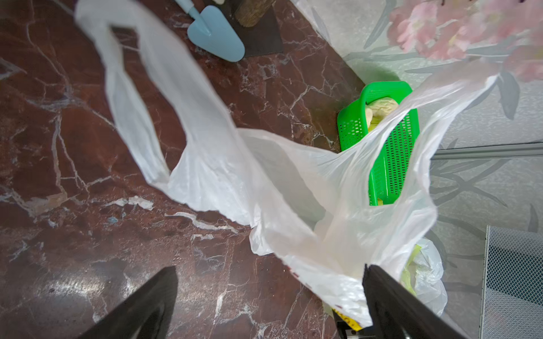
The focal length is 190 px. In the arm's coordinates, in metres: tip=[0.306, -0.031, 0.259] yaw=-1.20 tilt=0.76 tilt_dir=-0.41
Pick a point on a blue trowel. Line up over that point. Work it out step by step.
Blue trowel: pixel (212, 34)
Where the gripper would land: (183, 208)
Gap right in the picture ~ 0.038 m
Gap up in the picture ~ 0.273 m
Picture right, in the arm's axes = (cos(yaw), sin(yaw)) = (cos(-1.20), sin(-1.20)) = (0.362, -0.932)
Picture up, in the arm's axes = (-sin(yaw), cos(yaw)) = (0.932, 0.362)
Move = gap right * picture right + gap up * picture up = 0.038 * (0.362, -0.932) + 0.273 * (0.932, 0.362) = (0.268, 0.063) m
New position = tip + move = (0.306, -0.031) + (0.268, 0.063) = (0.574, 0.032) m
Distance to move = sqrt(0.268**2 + 0.063**2) = 0.275 m
Lined up already (within 0.02 m)? 0.275 >= 0.02, so no
